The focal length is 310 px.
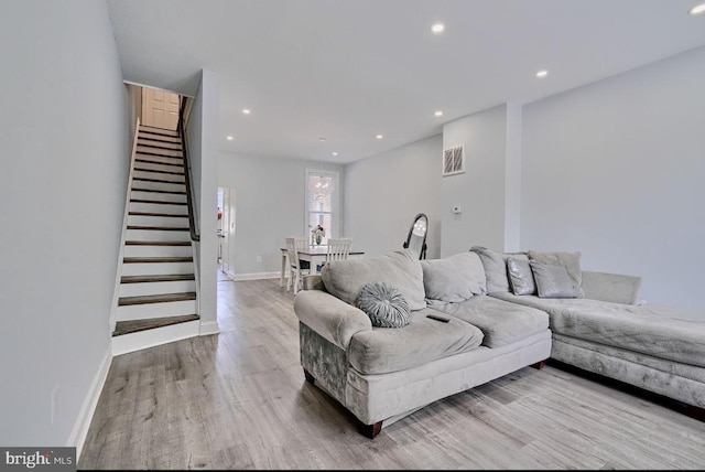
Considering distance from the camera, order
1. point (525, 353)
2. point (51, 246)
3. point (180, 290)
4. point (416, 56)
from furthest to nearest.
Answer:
point (180, 290) → point (416, 56) → point (525, 353) → point (51, 246)

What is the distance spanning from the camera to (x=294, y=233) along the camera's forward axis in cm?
729

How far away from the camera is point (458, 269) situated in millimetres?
2910

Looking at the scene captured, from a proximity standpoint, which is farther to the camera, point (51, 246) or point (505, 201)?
point (505, 201)

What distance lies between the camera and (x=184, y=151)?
488cm

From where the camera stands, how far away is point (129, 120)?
441 centimetres

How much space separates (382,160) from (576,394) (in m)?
5.38

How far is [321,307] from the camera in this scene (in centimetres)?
203

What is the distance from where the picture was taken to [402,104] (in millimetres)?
4078

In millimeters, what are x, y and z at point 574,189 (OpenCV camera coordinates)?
(2572, -542, 3600)

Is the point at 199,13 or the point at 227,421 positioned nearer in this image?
the point at 227,421

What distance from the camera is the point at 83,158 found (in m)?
1.77

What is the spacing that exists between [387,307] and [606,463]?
50.0 inches

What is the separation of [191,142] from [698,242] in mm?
5653

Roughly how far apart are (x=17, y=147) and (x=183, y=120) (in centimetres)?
496

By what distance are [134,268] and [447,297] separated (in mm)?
3395

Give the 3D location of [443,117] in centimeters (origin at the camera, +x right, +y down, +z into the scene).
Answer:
(132, -172, 452)

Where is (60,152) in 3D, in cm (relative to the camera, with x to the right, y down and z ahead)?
(-130, -37, 138)

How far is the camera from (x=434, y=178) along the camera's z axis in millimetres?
5449

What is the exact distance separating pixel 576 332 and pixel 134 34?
4.41m

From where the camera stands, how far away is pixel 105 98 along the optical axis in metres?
2.43

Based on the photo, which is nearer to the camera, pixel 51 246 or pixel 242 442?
pixel 51 246

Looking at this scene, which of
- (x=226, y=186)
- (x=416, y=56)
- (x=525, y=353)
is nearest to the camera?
(x=525, y=353)
